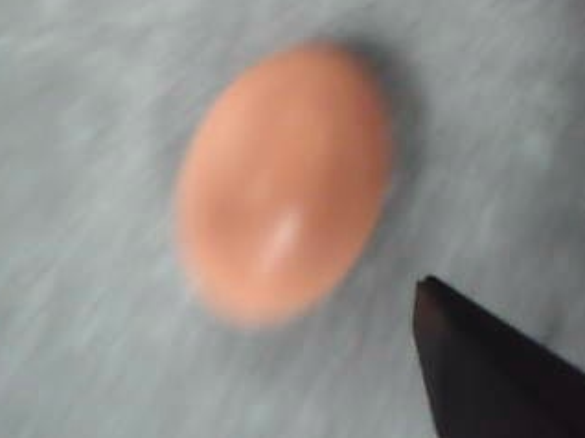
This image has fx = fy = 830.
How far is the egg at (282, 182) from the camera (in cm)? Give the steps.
Actual span ≈ 4.1 cm
Edge pixels: (193, 138), (372, 228)
Apparent span = √((372 − 193)² + (228 − 138)²) = 200 px
Distance = focal length × actual span / apparent span = 830 × 4.1 / 200 = 17.0 cm
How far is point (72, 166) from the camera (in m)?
0.215
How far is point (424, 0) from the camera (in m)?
0.205
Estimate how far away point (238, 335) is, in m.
0.196
